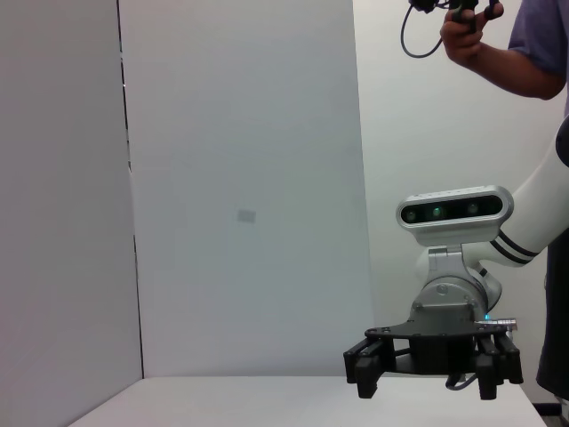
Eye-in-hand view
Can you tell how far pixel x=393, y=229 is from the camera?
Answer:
170.3 cm
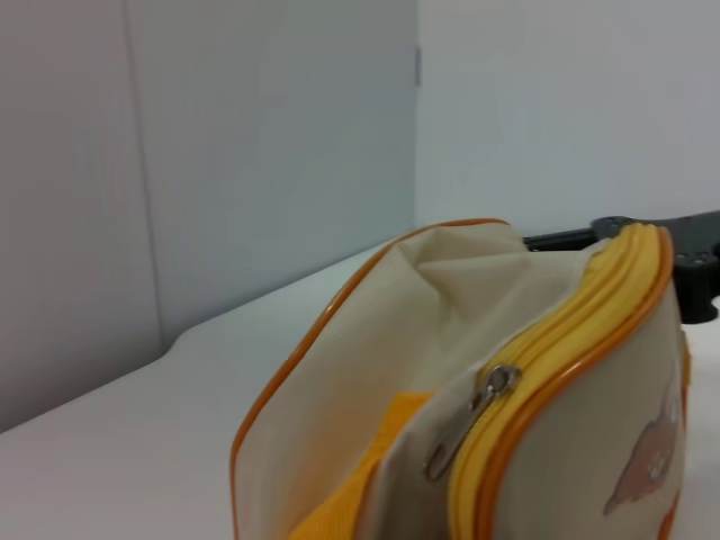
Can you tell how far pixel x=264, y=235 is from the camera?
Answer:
61.5 cm
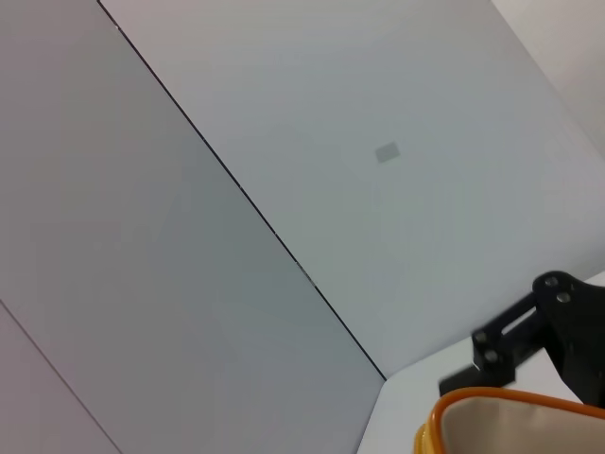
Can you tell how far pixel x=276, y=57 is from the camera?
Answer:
76.6 cm
